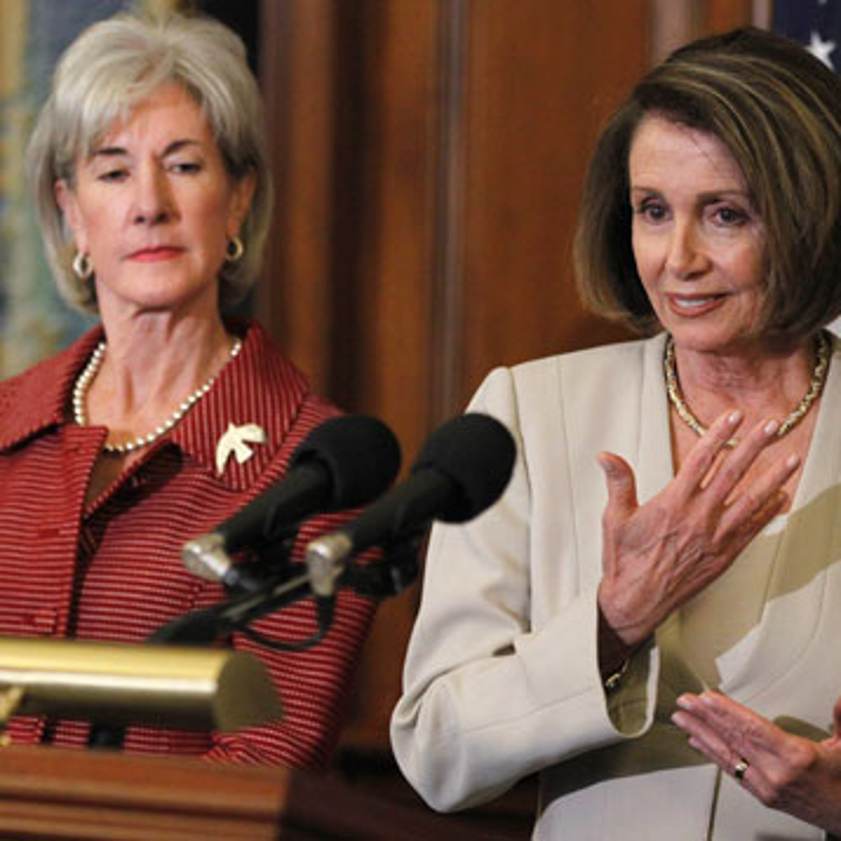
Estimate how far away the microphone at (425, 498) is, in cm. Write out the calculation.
Edge pixels: (320, 597), (507, 427)
Physical size across the line of sight ≈ 17.1 cm
Size in pixels = √((507 - 320)² + (597 - 427)²) = 253 px
Focal length ≈ 6970 px
Depth = focal length · physical size / size in pixels = 6970 · 17.1 / 253 = 471.1 cm
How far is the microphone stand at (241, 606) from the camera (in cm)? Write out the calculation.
Edge pixels: (91, 727), (422, 551)
Physical size across the line of sight ≈ 25.3 cm
Size in pixels = √((422 - 91)² + (727 - 551)²) = 375 px
Depth = focal length · physical size / size in pixels = 6970 · 25.3 / 375 = 470.2 cm
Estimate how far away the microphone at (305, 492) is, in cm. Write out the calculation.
Edge pixels: (211, 580), (384, 422)
Physical size across the line of sight ≈ 15.9 cm
Size in pixels = √((384 - 211)² + (580 - 422)²) = 234 px
Depth = focal length · physical size / size in pixels = 6970 · 15.9 / 234 = 473.6 cm
